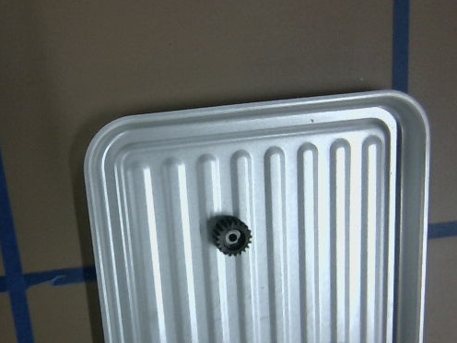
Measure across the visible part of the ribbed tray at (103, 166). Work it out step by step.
Real span ~ 20.3 cm
Edge pixels: (98, 288), (426, 256)
Span in pixels = sqrt((426 - 98)**2 + (288 - 256)**2) = 330 px
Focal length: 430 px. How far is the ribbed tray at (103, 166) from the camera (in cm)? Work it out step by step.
Depth = focal length * real span / span in pixels = 430 * 20.3 / 330 = 26.5 cm
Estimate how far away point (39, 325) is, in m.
0.26
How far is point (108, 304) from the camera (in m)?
0.26
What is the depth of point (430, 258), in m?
0.28
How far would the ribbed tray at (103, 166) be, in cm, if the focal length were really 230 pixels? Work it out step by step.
Depth = focal length * real span / span in pixels = 230 * 20.3 / 330 = 14.1 cm
